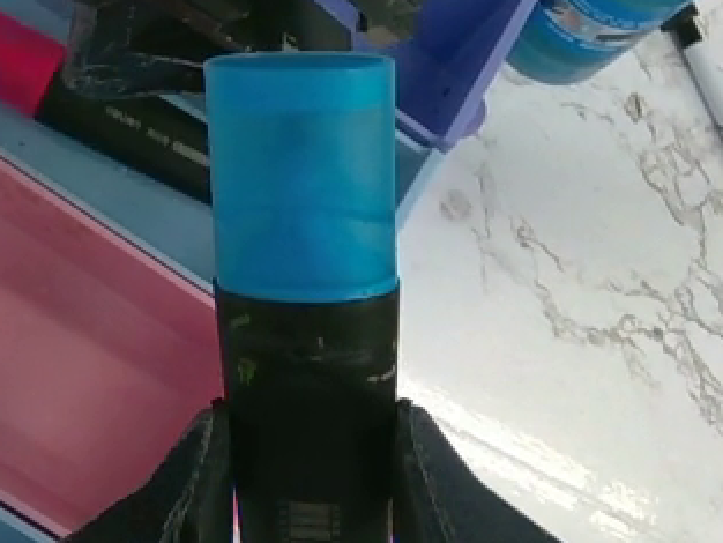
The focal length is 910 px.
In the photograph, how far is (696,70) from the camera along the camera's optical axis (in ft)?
1.306

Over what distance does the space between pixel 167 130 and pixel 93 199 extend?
0.036m

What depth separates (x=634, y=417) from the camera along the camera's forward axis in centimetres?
36.1

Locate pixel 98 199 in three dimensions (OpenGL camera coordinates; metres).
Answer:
(-0.092, 0.025, -0.314)

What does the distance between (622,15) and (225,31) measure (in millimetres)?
204

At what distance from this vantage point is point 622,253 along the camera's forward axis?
0.374 meters

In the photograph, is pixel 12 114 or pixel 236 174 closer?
pixel 236 174

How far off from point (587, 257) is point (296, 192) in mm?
265

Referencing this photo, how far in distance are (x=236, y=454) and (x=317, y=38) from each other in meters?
0.094

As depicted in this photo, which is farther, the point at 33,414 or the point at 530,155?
the point at 530,155

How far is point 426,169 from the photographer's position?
0.270 meters

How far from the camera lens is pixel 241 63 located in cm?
12.3

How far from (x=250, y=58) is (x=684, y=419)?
296 mm

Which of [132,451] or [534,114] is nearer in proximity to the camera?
[132,451]

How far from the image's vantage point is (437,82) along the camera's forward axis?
353mm

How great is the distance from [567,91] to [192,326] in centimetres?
19.1

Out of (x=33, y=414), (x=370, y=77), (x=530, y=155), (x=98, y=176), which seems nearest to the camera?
(x=370, y=77)

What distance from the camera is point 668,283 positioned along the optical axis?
37.8 cm

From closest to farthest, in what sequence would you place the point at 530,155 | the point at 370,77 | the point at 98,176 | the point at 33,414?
1. the point at 370,77
2. the point at 33,414
3. the point at 98,176
4. the point at 530,155

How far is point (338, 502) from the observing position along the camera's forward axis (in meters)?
0.141

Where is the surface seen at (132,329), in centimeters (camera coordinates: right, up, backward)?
(-7.9, -2.0, -30.8)

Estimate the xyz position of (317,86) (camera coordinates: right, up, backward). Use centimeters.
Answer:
(-0.6, 2.4, -11.9)

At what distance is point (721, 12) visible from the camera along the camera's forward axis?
0.414 metres
